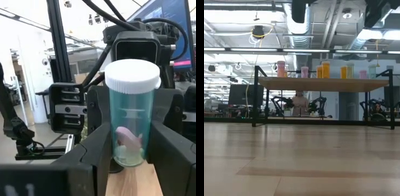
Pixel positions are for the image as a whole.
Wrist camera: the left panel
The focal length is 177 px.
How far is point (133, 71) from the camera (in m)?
0.084
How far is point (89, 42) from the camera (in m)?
4.993
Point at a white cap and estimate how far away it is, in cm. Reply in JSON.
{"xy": [132, 74], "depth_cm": 8.1}
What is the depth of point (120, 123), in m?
0.094
